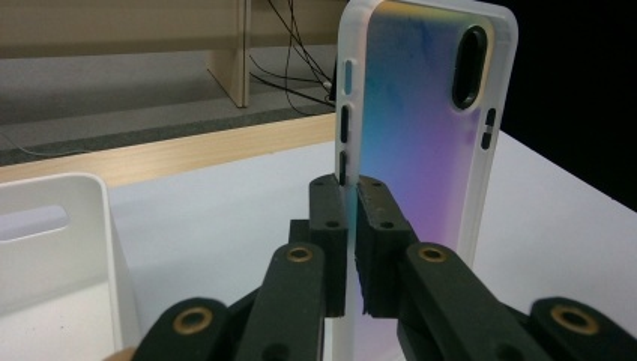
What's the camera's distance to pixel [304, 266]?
0.07 m
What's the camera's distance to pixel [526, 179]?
0.45 m
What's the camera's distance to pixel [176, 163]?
0.41 m
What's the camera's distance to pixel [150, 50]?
1.43 m
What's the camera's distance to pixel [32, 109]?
1.53 m
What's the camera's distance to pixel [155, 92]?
1.81 m
